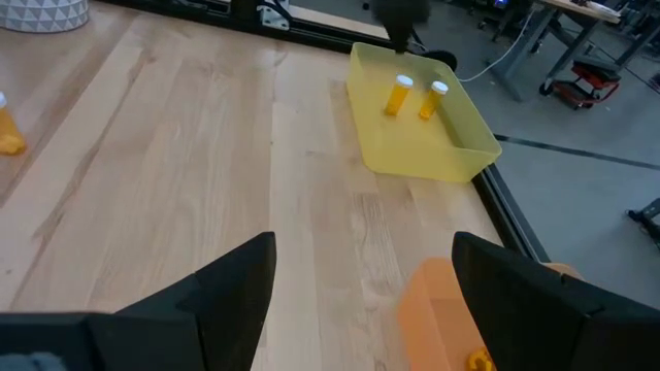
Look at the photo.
Which of these is closer to the viewer: the spot at pixel <575, 299> or the spot at pixel <525, 130>? -> the spot at pixel <575, 299>
